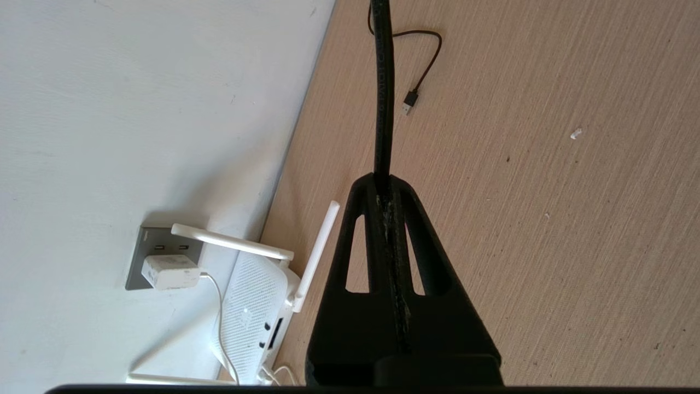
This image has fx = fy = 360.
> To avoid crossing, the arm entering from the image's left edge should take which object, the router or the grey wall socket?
the grey wall socket
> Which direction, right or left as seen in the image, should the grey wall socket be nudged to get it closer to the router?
right
